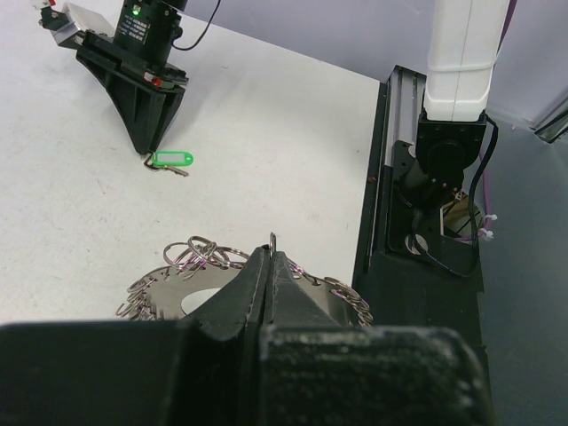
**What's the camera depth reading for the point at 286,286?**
I'd say 4.0 inches.

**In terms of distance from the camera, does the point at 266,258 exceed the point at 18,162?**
no

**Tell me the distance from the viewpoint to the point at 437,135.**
13.9 inches, roughly.

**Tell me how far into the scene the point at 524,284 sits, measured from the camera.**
Roughly 17.0 inches from the viewpoint.

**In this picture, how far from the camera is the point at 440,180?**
The depth is 15.3 inches.

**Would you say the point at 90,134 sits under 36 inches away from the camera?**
yes

